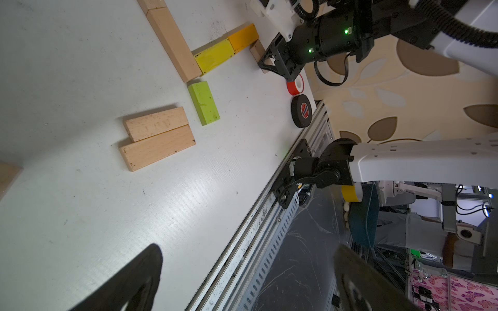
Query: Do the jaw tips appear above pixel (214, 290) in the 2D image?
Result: Yep
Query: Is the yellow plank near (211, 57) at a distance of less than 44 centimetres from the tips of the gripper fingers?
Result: Yep
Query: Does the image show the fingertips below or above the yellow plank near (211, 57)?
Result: Below
